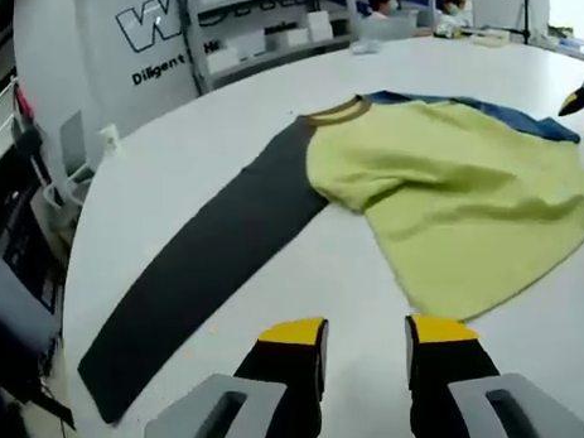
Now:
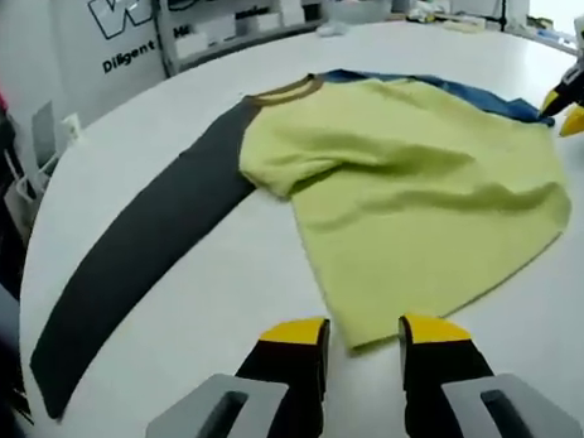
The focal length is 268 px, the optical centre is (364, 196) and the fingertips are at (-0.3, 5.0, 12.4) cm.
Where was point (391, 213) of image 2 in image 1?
[453, 224]
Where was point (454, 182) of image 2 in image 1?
[502, 197]
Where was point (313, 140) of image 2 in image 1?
[374, 160]
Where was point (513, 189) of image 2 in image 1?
[549, 202]
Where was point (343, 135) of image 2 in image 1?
[402, 156]
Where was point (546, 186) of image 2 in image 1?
[575, 198]
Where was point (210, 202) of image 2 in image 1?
[285, 214]
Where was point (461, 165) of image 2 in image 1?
[505, 182]
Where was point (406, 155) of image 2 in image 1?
[460, 174]
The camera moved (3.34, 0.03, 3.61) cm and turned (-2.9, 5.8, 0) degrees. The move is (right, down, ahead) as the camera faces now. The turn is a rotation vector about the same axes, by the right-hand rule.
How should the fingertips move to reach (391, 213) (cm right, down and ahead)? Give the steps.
In image 1: (453, 224)
Lens distortion: too large to triangulate
Estimated depth ~ 19.1 cm
Right of the camera = (x - centre x) * depth / focal length = (391 - 364) * 19.1 / 268 = 1.9 cm
Down from the camera = (y - centre y) * depth / focal length = (213 - 196) * 19.1 / 268 = 1.2 cm
From the fingertips = (right, down, depth) - fingertips = (1.9, 1.2, 19.1) - (-0.3, 5.0, 12.4) = (2.2, -3.8, 6.7) cm
Would closing now pinch that exact spot? no
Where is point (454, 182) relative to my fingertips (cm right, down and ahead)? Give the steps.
In image 1: (502, 197)
Lens distortion: too large to triangulate
Estimated depth ~ 20.7 cm
Right of the camera ~ 7.2 cm
Down from the camera ~ -1.1 cm
From the fingertips = (right, down, depth) - fingertips = (7.2, -1.1, 20.7) - (-0.3, 5.0, 12.4) = (7.5, -6.1, 8.3) cm
Would closing now pinch that exact spot? no
